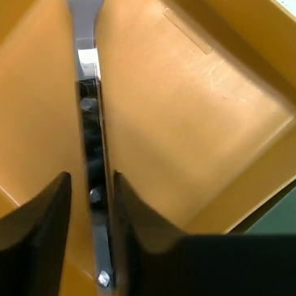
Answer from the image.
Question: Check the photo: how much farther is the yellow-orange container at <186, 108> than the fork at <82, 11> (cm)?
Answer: 5.7 centimetres.

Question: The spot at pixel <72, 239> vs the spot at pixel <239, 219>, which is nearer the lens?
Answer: The spot at pixel <239, 219>.

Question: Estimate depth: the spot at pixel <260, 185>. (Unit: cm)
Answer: 18.1 centimetres.

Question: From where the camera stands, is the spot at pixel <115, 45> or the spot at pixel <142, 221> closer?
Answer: The spot at pixel <142, 221>.

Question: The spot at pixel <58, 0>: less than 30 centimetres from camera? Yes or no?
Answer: Yes.

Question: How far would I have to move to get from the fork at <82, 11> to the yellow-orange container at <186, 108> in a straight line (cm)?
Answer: 9.1 centimetres.

